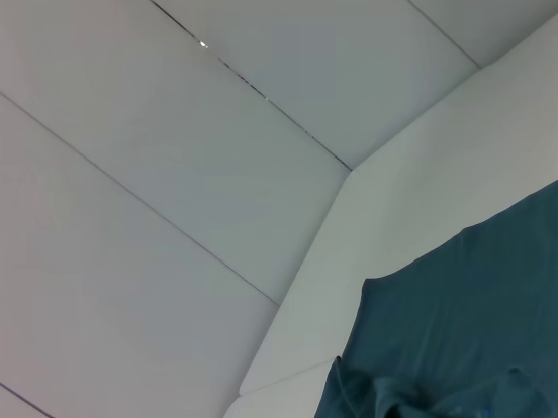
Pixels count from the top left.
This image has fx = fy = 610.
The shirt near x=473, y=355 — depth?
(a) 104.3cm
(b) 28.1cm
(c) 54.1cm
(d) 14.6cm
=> c
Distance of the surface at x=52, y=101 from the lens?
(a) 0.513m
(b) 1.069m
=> b
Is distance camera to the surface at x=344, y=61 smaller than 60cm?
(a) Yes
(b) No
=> b
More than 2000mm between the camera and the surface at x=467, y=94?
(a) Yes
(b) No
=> b
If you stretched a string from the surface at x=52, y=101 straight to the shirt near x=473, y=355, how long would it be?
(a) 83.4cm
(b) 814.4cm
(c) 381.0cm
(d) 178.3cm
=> a
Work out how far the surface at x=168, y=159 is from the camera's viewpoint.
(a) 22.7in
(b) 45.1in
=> b
